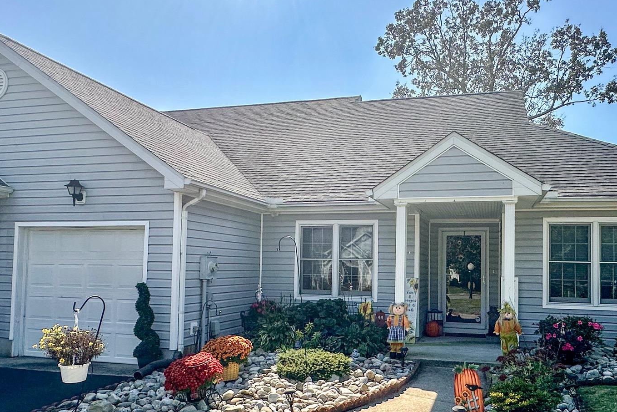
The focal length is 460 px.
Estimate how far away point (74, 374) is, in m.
5.023
